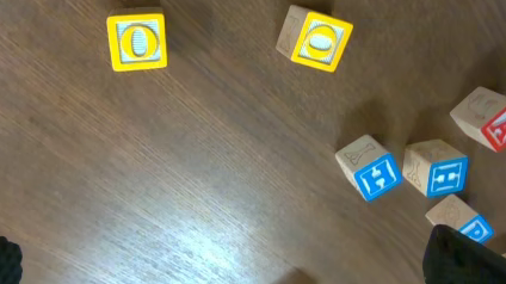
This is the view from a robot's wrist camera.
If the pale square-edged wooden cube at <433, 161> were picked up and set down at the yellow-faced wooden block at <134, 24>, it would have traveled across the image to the left.
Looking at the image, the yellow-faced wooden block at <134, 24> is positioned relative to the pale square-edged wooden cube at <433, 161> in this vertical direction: up.
